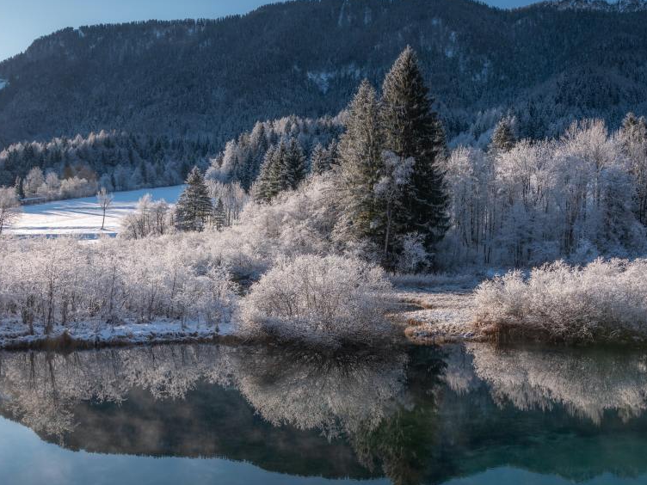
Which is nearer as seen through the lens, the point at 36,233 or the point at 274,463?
the point at 274,463

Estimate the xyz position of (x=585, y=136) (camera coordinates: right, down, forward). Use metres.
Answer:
(21.52, -8.73, 44.86)

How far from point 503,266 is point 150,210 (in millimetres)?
47091

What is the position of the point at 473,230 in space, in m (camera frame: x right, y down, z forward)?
(11.93, -0.99, 43.56)

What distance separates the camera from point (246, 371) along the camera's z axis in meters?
19.8

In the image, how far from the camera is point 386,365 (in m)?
20.3

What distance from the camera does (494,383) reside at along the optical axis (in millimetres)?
17855

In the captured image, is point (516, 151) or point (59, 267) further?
point (516, 151)

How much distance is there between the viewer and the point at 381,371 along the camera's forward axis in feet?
64.5

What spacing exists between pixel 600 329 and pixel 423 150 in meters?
17.9

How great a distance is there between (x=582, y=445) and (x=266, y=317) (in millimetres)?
12917

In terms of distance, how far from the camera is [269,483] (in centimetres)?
1177

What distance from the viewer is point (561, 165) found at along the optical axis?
134 ft

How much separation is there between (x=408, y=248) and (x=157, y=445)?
23809mm

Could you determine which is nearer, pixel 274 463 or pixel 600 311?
pixel 274 463

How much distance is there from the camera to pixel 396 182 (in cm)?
3525

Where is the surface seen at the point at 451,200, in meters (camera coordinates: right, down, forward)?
(9.46, -3.08, 40.73)

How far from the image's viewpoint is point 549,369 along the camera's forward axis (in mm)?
19110

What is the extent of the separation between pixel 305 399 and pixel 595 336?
41.7ft

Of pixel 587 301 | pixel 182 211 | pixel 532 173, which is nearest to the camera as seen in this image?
pixel 587 301

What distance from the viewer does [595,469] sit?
11946 millimetres

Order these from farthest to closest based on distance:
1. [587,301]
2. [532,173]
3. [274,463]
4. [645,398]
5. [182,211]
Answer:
[182,211] → [532,173] → [587,301] → [645,398] → [274,463]

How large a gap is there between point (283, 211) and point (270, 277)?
66.2 ft
